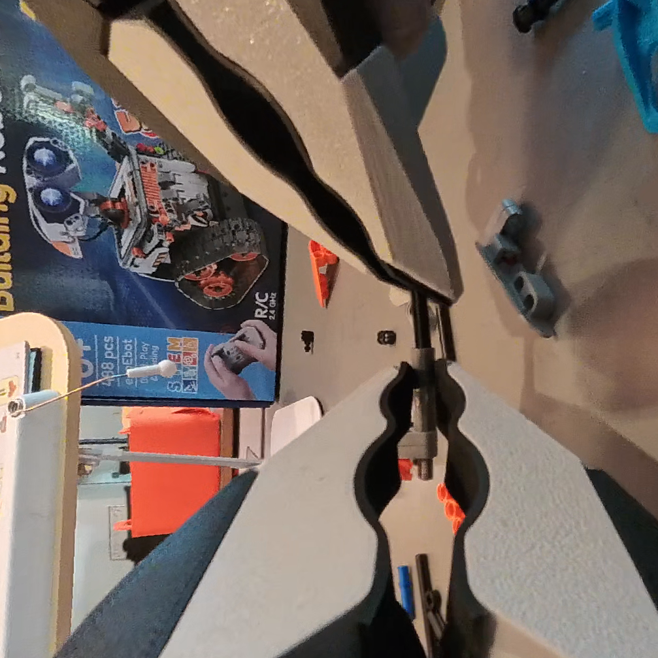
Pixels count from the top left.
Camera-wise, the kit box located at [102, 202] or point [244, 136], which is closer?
Point [244, 136].
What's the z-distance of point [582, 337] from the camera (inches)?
5.3 inches.
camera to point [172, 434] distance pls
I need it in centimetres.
178.3 centimetres.
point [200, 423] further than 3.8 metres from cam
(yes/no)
No.
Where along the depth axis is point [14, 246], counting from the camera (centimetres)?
44.7 centimetres.
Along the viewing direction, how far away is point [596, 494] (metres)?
0.079 metres.
